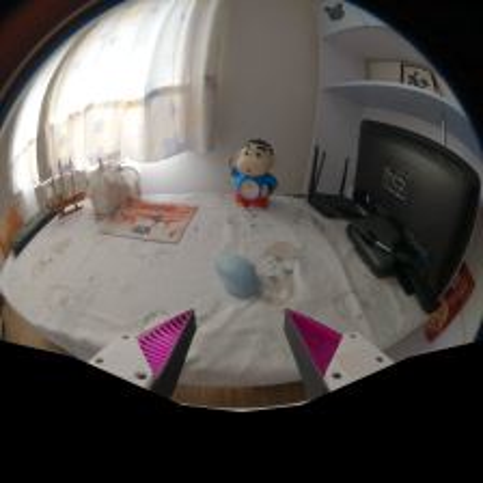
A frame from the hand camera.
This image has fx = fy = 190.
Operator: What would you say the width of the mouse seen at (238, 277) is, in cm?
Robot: Looks like 6.2 centimeters.
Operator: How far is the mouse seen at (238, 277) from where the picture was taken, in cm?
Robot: I'd estimate 32.3 centimeters.
